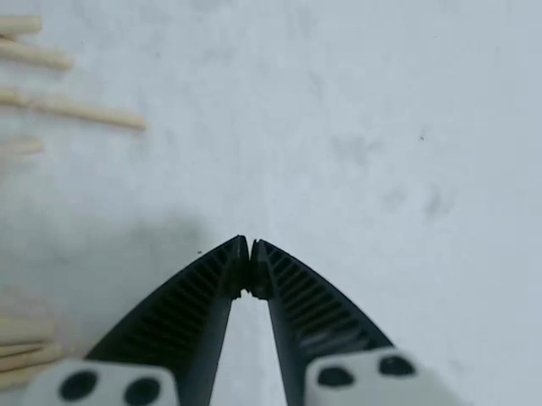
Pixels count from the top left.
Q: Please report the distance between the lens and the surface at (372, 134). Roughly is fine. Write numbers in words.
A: One hundred sixty-six millimetres
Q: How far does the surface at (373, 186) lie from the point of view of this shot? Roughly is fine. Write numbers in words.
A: One hundred sixty-five millimetres
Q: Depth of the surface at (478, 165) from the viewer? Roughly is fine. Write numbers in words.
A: One hundred eighty-seven millimetres
